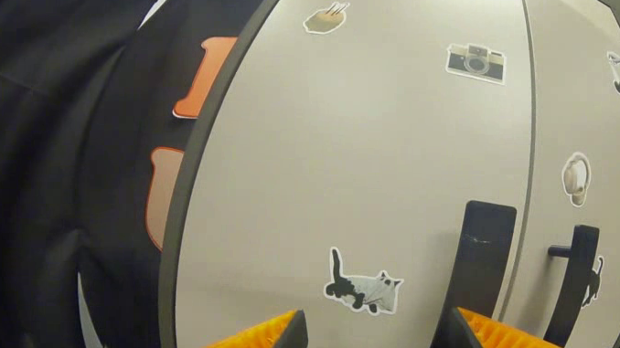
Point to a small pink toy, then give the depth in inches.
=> not visible
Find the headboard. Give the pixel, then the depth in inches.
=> not in frame
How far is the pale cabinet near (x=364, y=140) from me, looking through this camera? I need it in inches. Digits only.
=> 8.4
